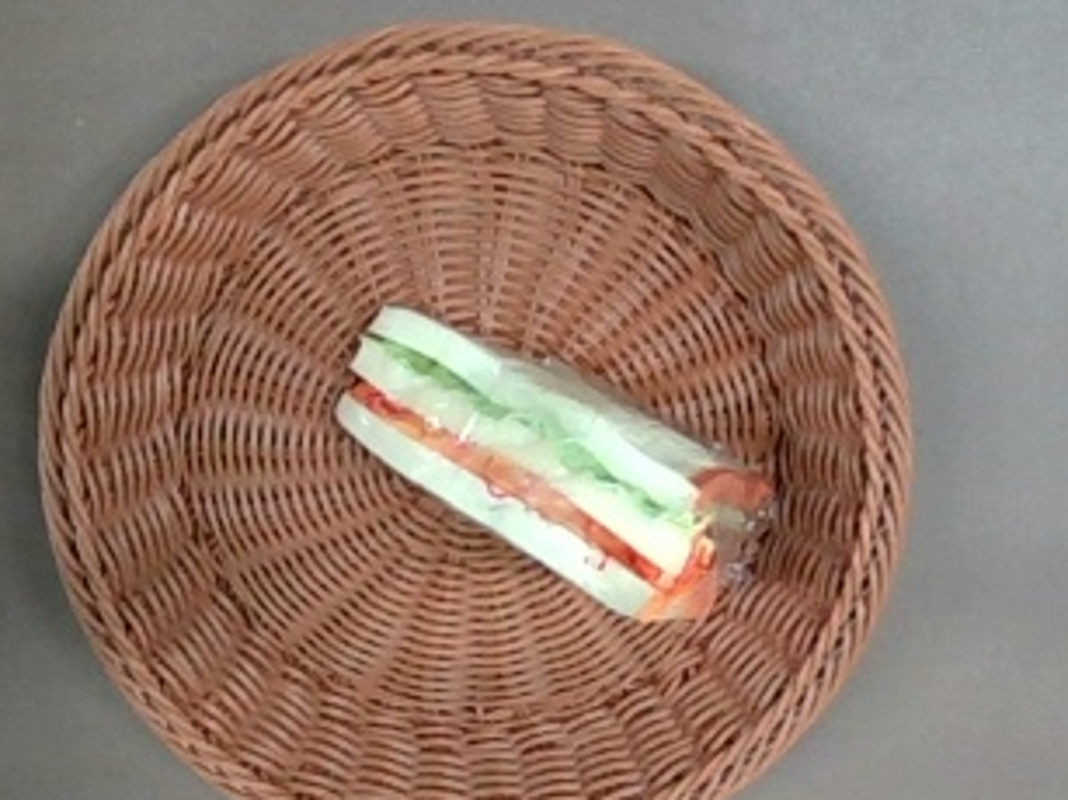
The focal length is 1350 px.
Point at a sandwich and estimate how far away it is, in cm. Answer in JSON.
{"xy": [547, 460], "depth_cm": 40.8}
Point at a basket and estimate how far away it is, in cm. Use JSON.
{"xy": [238, 659], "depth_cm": 50.4}
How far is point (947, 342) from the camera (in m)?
0.495
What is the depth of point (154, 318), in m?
0.464
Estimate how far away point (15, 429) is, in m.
0.512
